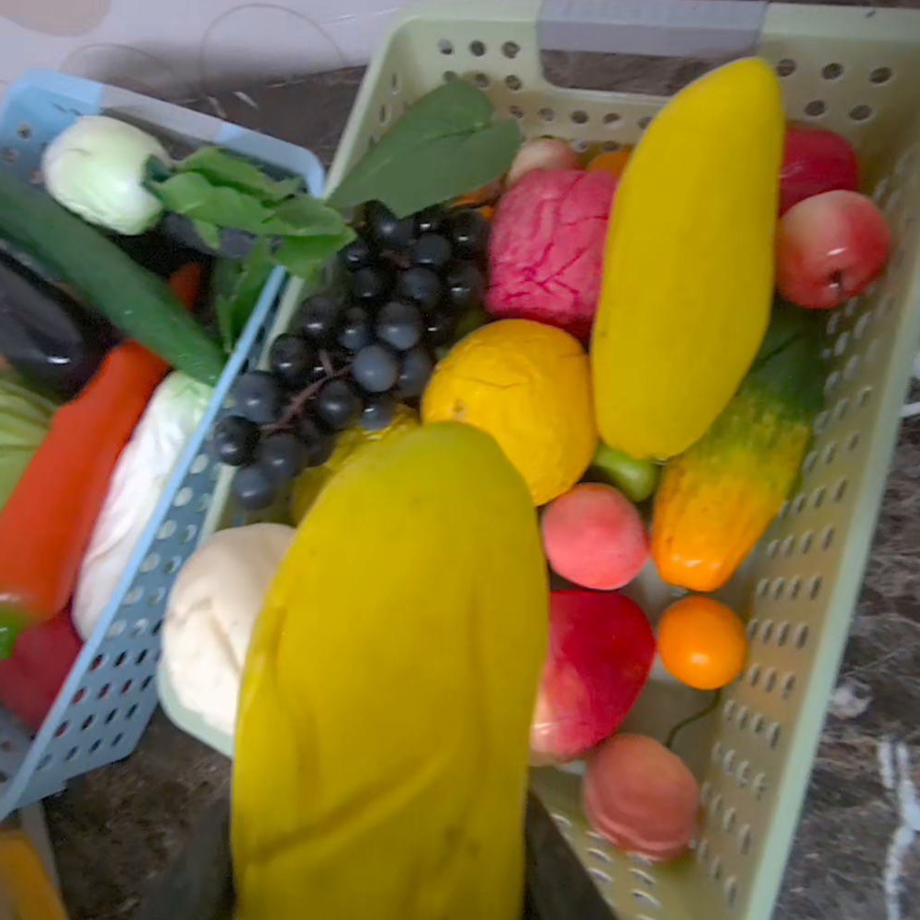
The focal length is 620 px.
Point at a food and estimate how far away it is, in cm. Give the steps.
Position in the image: (508, 385)
Edges: (455, 346), (594, 449)
Apparent size = sqrt((594 - 455)^2 + (449 - 346)^2) = 173 px
Physical size: about 6.4 cm
Distance = focal length * physical size / apparent size = 620 * 6.4 / 173 = 22.9 cm
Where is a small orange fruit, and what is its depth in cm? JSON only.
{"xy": [703, 642], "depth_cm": 23.0}
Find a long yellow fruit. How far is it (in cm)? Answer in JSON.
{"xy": [691, 217], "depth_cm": 19.6}
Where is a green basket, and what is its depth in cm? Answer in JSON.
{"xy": [881, 72], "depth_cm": 21.1}
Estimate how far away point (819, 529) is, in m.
0.196
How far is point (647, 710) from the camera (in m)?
0.254
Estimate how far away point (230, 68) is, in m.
0.402
